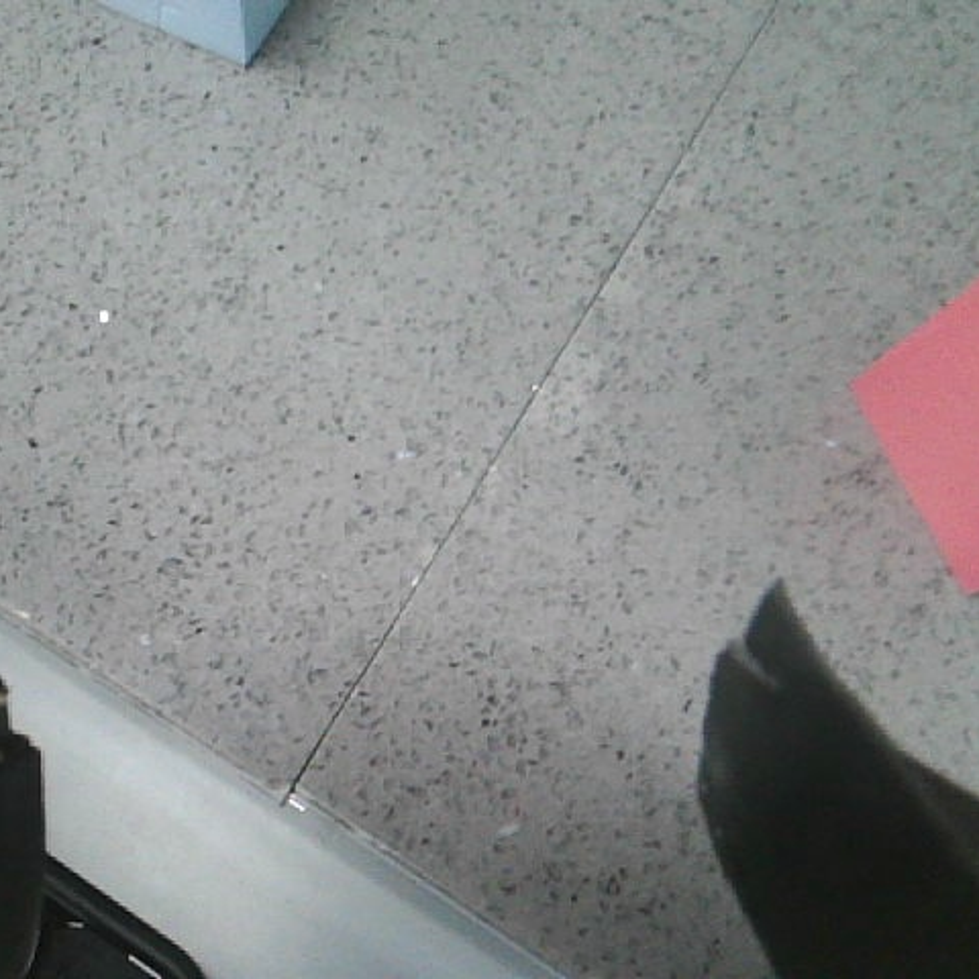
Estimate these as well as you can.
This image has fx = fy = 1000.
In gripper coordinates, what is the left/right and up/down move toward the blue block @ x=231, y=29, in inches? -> Shift 1.3 in left and 3.4 in up.
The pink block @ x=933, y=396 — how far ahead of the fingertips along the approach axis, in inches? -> 5.2 in along the approach axis.
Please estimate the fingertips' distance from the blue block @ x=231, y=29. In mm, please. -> 234 mm in a straight line.
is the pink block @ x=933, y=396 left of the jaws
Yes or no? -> no
